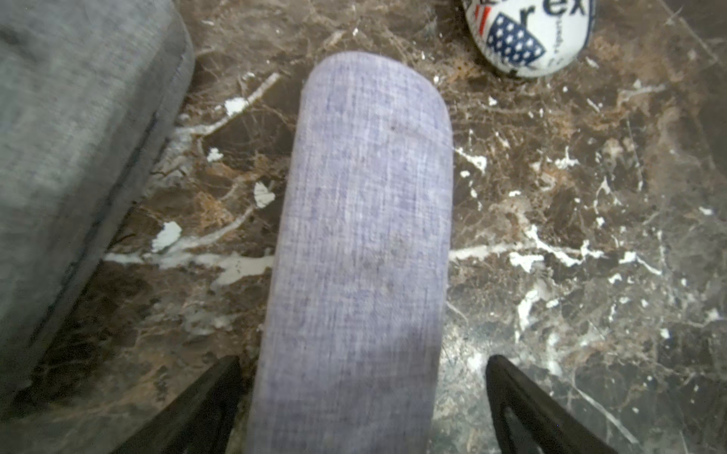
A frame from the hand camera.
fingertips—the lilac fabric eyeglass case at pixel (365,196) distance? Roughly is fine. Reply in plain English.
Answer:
The lilac fabric eyeglass case at pixel (365,196) lies roughly 6 cm from the fingertips.
